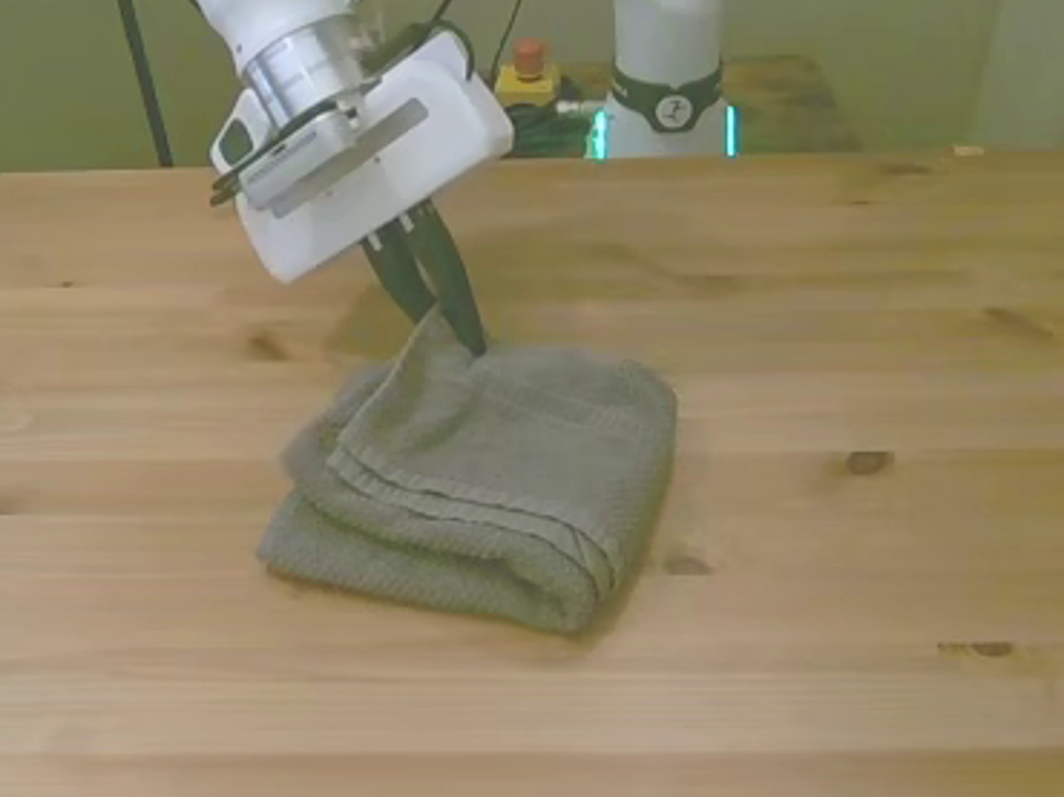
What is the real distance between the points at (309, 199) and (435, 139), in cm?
10.6
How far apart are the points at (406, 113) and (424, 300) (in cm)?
12.1
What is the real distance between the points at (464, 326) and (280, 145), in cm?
16.6
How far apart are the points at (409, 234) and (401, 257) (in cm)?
2.1
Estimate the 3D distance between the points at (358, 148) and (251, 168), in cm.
7.8
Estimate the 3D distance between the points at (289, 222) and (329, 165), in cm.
5.2
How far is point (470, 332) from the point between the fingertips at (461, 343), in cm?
1.3
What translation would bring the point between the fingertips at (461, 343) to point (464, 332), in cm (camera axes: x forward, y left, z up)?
-1.4, -0.2, 0.8
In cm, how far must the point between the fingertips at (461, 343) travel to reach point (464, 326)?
1.7
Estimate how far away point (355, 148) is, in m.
0.706
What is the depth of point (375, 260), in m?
0.724
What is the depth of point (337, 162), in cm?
71.4
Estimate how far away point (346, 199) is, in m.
0.715
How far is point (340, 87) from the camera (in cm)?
68.5
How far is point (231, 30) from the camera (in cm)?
69.9
